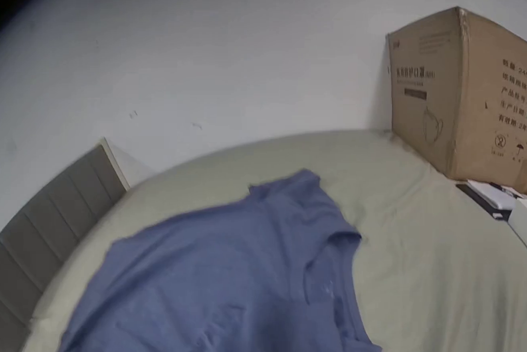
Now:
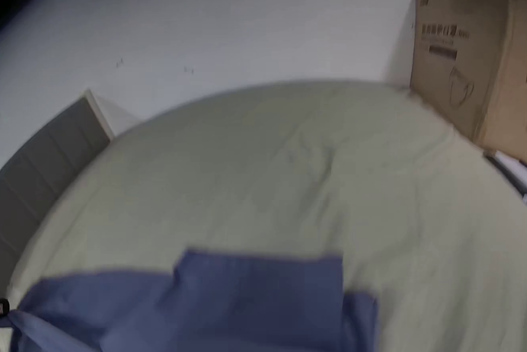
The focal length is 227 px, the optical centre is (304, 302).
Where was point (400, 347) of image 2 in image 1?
[395, 342]
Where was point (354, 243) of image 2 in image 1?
[353, 272]
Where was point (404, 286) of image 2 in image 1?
[394, 299]
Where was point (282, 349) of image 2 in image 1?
[307, 349]
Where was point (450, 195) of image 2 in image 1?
[428, 226]
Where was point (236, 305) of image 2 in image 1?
[269, 322]
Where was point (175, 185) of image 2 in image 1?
[203, 235]
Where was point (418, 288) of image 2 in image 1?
[404, 299]
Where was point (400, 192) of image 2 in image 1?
[386, 230]
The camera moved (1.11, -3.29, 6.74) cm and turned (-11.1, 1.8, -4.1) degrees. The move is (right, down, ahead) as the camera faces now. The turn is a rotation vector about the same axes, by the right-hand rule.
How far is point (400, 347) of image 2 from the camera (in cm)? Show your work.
Match in image 1: (395, 342)
Lens distortion: too large to triangulate
Estimated depth: about 17.5 cm
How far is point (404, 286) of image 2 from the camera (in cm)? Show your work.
Match in image 1: (394, 299)
Lens distortion: too large to triangulate
Estimated depth: about 19.8 cm
